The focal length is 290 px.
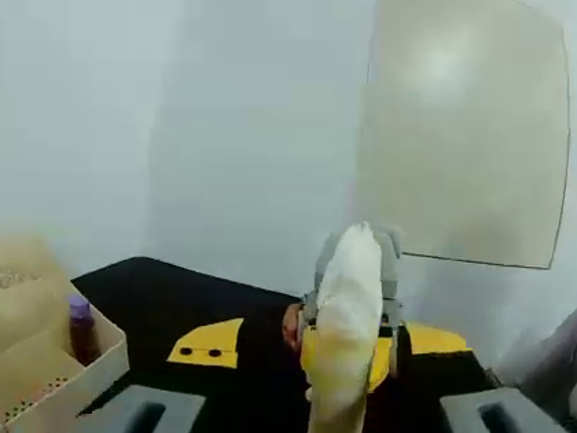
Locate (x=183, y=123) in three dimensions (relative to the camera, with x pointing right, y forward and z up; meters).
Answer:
(-0.270, 0.675, 0.230)

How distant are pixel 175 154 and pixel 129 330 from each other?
0.448 metres

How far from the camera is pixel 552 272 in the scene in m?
0.536

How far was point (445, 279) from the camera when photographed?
0.599m

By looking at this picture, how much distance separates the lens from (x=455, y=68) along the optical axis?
0.541 metres

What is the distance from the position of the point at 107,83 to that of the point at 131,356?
0.526 meters

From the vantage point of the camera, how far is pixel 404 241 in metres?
0.610

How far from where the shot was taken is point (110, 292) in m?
0.493

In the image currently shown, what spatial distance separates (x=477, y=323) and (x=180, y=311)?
68.9 cm

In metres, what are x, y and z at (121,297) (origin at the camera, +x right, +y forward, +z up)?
(-0.328, 0.487, -0.162)

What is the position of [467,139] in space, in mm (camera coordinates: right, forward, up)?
(408, 557, 172)

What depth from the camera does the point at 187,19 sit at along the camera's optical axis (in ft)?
2.107

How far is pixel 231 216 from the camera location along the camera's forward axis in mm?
680

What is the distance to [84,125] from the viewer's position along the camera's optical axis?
1.522ft

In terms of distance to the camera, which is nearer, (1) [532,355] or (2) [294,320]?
(2) [294,320]

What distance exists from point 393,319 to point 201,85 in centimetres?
67.7

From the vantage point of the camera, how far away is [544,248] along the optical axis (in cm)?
53.8

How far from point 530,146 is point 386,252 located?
0.616 meters

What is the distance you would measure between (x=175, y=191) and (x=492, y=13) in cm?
98.4

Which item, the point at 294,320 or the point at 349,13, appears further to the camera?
the point at 349,13

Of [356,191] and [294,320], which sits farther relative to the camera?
[356,191]
